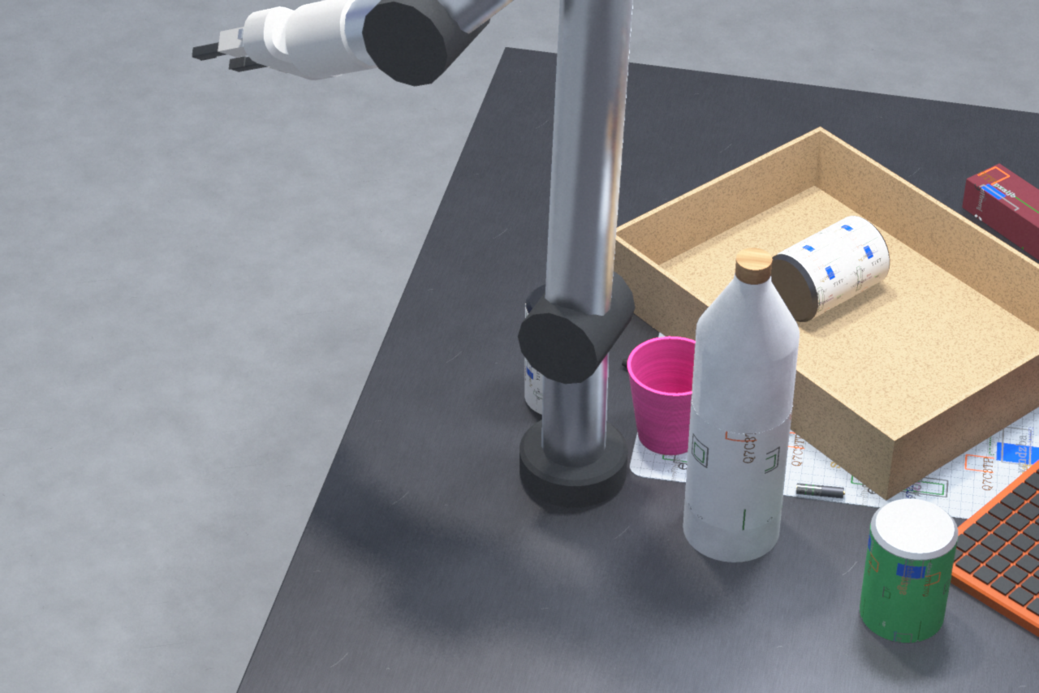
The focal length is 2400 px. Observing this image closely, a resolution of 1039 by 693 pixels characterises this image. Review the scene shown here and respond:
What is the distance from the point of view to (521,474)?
2.227 metres

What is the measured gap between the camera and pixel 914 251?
250.5cm

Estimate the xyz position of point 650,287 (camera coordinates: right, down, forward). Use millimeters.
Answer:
(130, -59, 2385)

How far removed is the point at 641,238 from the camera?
244.2 cm

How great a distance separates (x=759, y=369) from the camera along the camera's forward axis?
2.012m

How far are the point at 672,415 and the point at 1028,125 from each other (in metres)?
0.710

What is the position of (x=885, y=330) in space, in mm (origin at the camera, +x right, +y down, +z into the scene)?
(367, -16, 2404)

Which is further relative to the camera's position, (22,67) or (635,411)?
(22,67)

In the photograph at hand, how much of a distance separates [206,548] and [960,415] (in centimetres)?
139.9

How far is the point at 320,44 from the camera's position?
78.17 inches

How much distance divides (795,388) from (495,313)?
1.115 ft

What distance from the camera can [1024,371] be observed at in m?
2.263

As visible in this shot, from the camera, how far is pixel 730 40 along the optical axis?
14.198 feet

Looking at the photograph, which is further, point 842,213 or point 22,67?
point 22,67

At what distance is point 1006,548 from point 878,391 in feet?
0.805

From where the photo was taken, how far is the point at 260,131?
409.8 cm

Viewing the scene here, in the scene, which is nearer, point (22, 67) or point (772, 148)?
point (772, 148)

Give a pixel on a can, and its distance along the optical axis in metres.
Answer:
(907, 570), 2.020 metres

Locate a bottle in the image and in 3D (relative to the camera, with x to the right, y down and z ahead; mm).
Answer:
(740, 415), at (189, 59, 2045)
